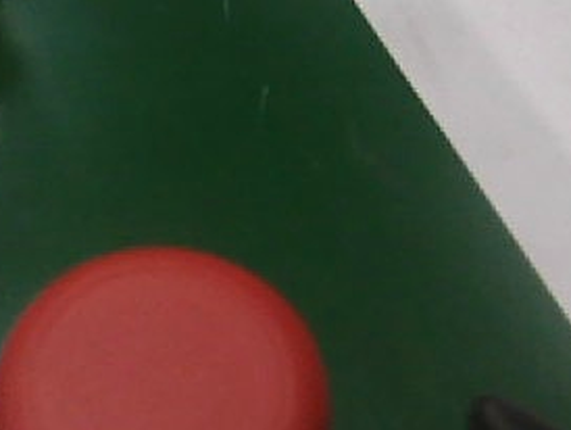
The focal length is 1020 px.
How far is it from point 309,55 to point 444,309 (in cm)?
7.3

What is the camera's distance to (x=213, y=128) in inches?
9.17

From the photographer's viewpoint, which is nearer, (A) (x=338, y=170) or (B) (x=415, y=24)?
(A) (x=338, y=170)

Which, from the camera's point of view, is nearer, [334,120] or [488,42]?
[334,120]

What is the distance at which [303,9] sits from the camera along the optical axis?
257 millimetres

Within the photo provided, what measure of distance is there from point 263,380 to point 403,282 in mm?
97

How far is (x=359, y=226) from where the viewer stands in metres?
0.221

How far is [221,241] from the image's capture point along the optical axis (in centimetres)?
21.5

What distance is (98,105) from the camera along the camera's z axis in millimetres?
234

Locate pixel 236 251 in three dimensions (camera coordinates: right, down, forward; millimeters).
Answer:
(-10, 8, 214)

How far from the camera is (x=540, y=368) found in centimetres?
20.4

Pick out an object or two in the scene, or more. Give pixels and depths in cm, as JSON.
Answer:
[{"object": "red button", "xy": [163, 410], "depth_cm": 11.6}]

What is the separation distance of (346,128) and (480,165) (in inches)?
3.82

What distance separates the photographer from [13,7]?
0.820ft

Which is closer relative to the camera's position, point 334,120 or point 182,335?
point 182,335

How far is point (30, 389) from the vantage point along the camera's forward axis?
0.116 metres

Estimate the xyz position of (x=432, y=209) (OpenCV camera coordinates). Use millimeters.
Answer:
(31, -1, 225)

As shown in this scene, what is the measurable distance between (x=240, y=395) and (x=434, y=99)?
9.13 inches
